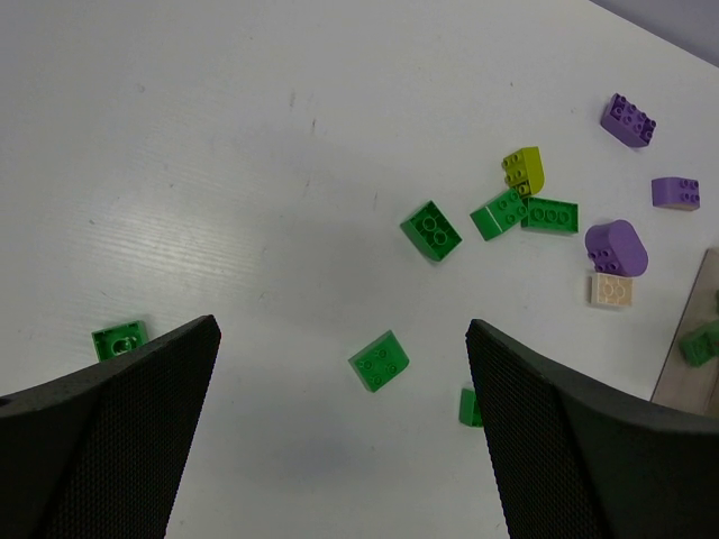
**Looking at a transparency of this image from the side where it reads correctly, is the purple rounded brick at <615, 249> to the left or right?**
Right

**Would taping a card over the left half of the image leave the purple rounded brick at <615, 249> mostly uncovered?**
Yes

**After spinning the image a full circle, would the dark green lego at <470, 416> lie left or right of centre?**
Right

**Were the dark green lego at <470, 416> dragged directly toward the gripper, would it drift left or right in this view?**
Left

